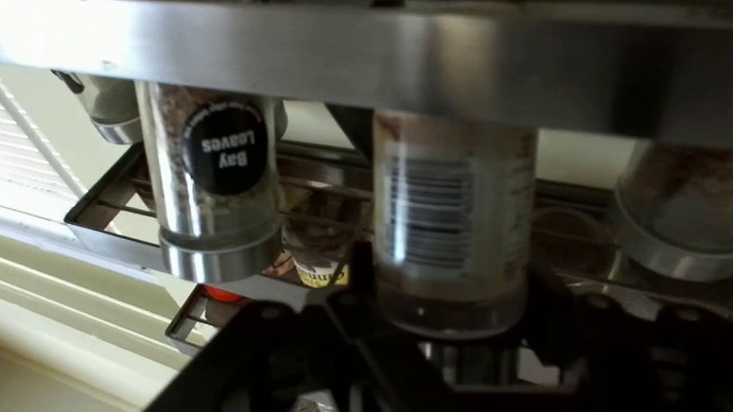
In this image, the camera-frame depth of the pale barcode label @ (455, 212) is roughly 4.7 in.
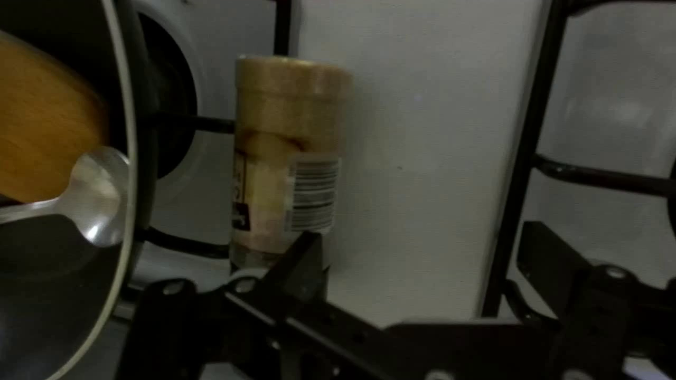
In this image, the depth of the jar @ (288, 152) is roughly 5.8 in.
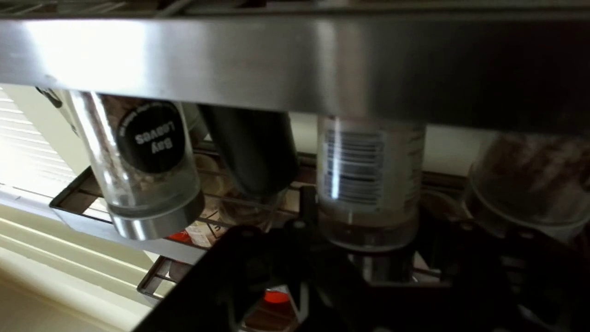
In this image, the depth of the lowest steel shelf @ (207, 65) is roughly 3.5 in.
